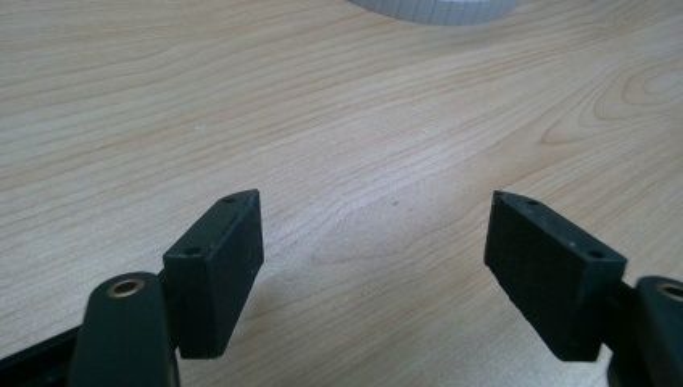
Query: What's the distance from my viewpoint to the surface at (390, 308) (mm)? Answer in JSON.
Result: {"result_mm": 119}
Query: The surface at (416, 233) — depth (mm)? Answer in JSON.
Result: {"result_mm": 135}
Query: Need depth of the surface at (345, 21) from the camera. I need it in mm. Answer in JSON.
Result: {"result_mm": 206}
